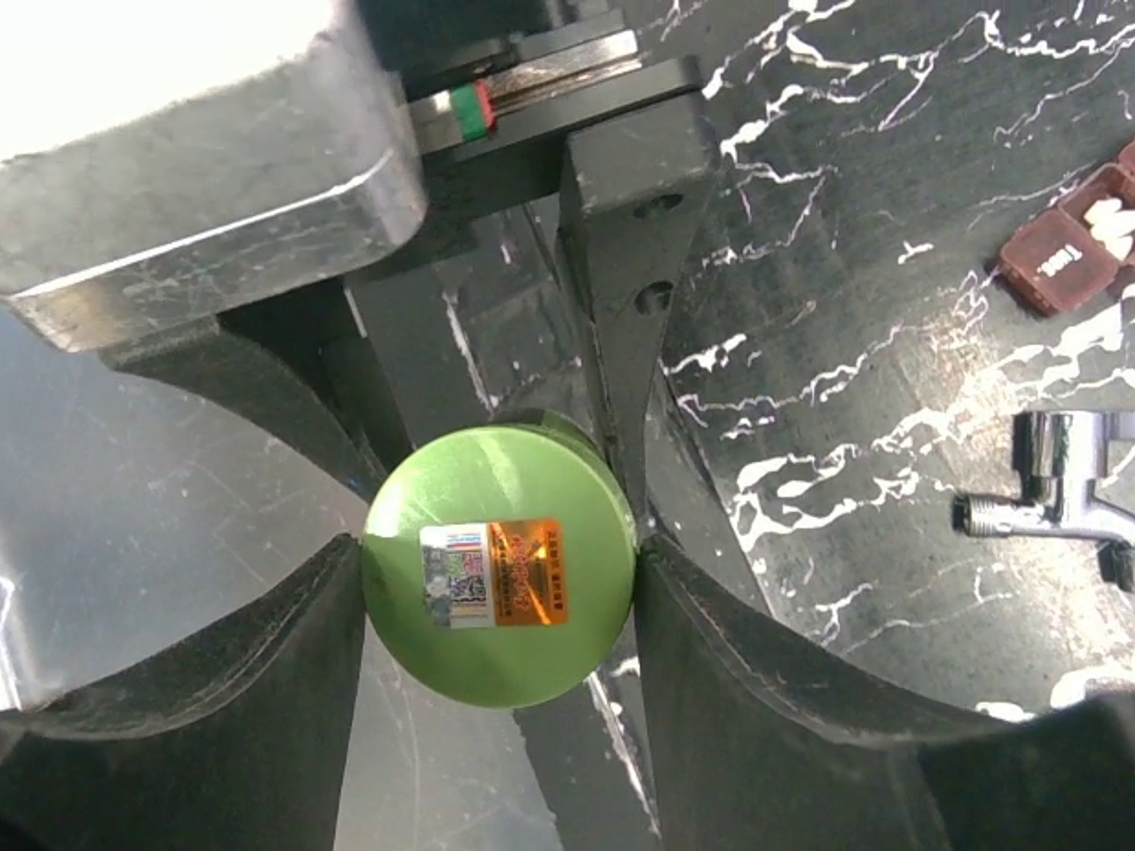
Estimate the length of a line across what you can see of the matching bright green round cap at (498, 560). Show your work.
Actual size ≈ 5.0 cm
Edges: (472, 430), (529, 705)
Size in the image = √((529 - 472)² + (705 - 430)²) = 281 px
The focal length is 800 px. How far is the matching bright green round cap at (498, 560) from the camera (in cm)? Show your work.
Distance from the camera = focal length × actual size / size in the image = 800 × 5.0 / 281 = 14.2 cm
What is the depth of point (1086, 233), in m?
0.33
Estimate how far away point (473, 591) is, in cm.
14.0
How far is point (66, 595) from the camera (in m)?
0.58
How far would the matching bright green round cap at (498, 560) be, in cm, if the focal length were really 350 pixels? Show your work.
Distance from the camera = focal length × actual size / size in the image = 350 × 5.0 / 281 = 6.2 cm
